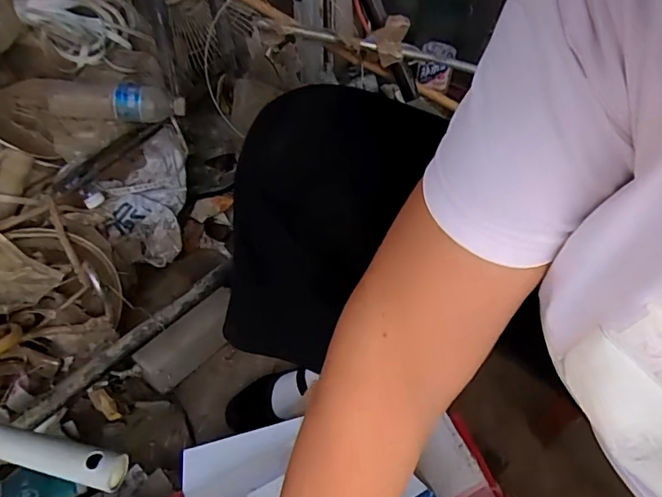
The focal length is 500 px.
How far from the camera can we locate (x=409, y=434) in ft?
0.977

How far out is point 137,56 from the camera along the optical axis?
3.148 ft

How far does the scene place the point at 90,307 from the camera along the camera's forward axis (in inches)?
29.51

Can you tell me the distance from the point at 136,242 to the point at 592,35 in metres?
0.821

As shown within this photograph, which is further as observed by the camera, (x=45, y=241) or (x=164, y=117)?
(x=164, y=117)

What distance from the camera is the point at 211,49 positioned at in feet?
3.410

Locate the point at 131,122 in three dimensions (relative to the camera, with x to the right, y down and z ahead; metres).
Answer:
(-0.357, -0.227, 0.898)

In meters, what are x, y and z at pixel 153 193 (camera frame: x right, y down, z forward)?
(-0.322, -0.100, 0.906)

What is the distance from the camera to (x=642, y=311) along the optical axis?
197 mm

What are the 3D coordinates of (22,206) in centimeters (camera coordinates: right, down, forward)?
(-49.4, -6.7, 80.1)

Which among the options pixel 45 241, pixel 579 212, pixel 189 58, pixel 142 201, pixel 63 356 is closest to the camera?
pixel 579 212

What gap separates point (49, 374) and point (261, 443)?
31.4 centimetres

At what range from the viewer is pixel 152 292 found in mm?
827

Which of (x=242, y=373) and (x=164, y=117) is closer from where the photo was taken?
(x=242, y=373)

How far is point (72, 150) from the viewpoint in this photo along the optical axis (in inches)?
33.80

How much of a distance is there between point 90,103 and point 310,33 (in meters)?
0.402

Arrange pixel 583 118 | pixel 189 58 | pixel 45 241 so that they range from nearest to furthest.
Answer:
1. pixel 583 118
2. pixel 45 241
3. pixel 189 58

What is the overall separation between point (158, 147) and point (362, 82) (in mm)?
572

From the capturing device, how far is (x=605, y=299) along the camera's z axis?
212 millimetres

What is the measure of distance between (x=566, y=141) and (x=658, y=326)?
0.265ft

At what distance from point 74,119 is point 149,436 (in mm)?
558

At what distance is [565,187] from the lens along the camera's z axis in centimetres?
20.7
